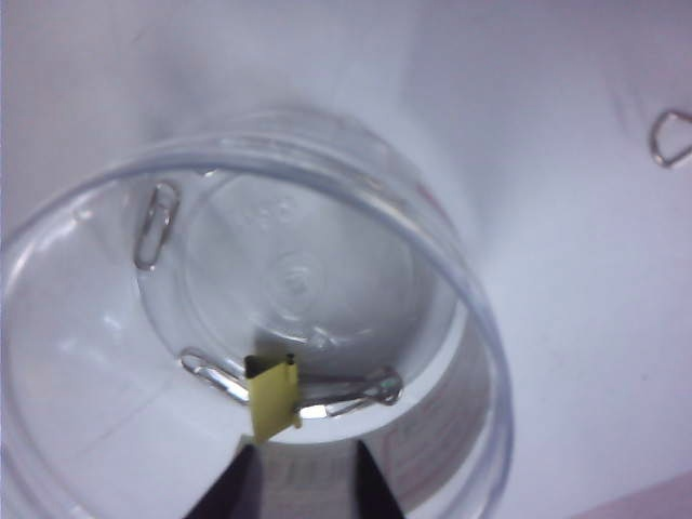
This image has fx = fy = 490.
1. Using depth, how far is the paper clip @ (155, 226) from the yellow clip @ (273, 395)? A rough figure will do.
about 2 in
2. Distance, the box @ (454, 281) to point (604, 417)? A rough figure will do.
about 3 in
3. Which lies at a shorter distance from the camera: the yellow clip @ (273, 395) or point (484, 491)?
the yellow clip @ (273, 395)
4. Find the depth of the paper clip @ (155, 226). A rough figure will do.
about 5 in
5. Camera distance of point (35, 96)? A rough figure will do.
about 5 in
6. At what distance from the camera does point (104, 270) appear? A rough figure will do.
about 6 in
